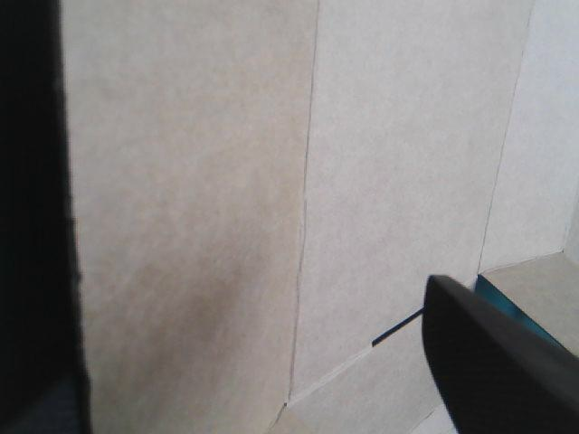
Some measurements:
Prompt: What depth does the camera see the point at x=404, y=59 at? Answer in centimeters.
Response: Around 17.5 cm.

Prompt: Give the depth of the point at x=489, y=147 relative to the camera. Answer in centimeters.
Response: Close to 24.8 cm.

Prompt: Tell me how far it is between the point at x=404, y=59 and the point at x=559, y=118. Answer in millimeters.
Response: About 190 mm.

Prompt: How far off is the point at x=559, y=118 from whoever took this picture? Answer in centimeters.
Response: Maybe 30.5 cm.

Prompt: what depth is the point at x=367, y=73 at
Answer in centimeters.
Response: Approximately 16.3 cm.

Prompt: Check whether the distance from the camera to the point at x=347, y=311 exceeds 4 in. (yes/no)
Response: yes

